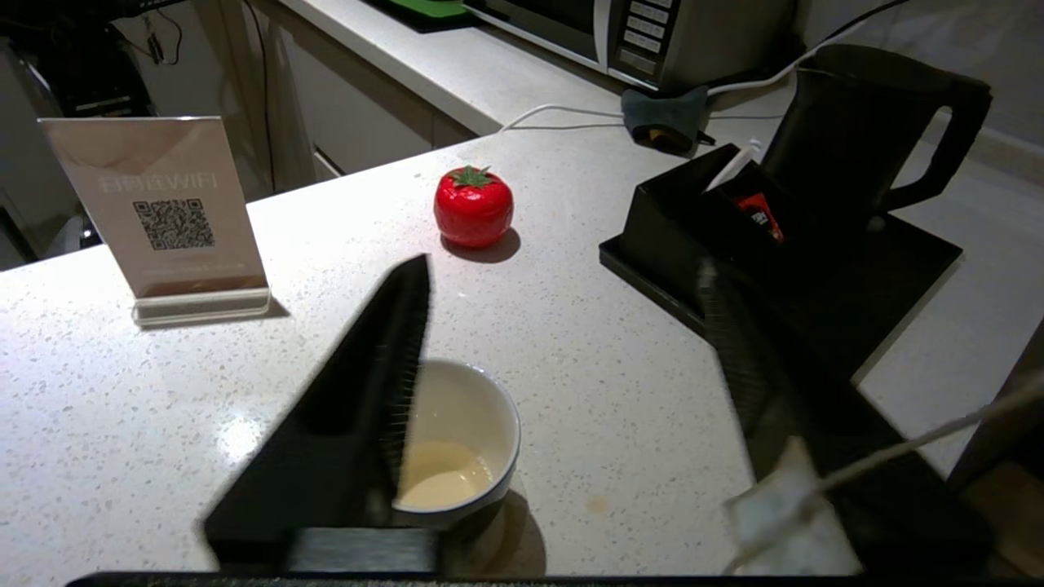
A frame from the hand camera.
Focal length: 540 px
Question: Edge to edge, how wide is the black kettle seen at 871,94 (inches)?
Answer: 7.1 inches

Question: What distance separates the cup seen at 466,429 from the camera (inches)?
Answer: 12.7 inches

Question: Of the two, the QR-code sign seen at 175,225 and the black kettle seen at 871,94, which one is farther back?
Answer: the black kettle

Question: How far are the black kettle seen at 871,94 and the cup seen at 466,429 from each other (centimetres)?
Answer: 45.5 centimetres

